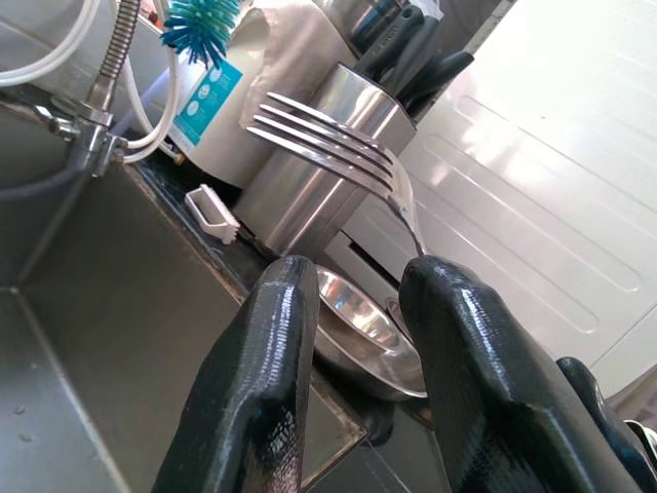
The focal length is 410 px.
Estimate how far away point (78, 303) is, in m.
0.454
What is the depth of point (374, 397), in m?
0.360
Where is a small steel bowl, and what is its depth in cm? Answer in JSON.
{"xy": [359, 341], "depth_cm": 36.4}
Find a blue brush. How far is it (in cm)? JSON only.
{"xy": [199, 25], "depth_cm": 35.5}
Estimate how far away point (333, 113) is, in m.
0.478
